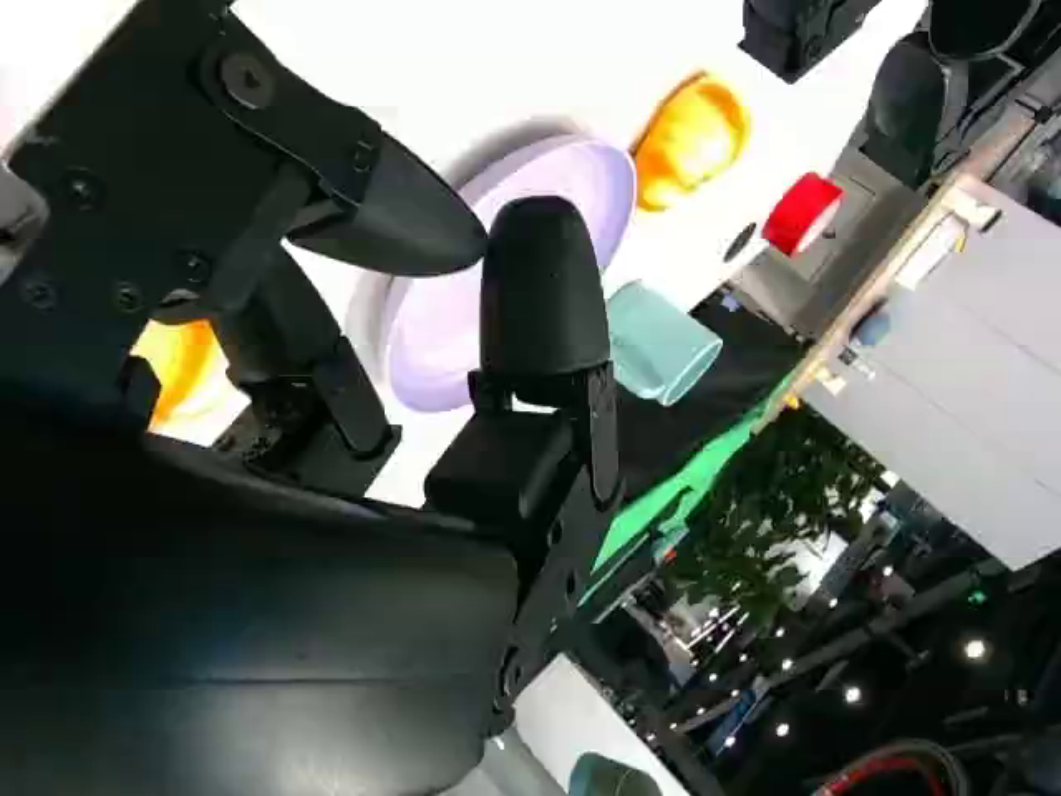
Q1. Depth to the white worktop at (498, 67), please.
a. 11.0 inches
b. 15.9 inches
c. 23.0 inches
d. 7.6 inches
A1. a. 11.0 inches

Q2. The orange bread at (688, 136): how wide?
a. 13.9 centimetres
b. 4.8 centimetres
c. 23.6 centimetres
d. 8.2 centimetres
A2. d. 8.2 centimetres

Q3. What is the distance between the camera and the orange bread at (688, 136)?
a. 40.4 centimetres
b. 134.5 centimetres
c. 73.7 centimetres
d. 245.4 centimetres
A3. a. 40.4 centimetres

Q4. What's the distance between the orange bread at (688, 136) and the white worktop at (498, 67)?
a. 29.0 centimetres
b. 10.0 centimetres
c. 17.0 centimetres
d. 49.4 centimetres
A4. c. 17.0 centimetres

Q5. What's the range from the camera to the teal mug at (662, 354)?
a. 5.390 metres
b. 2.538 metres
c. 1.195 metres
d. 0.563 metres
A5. d. 0.563 metres

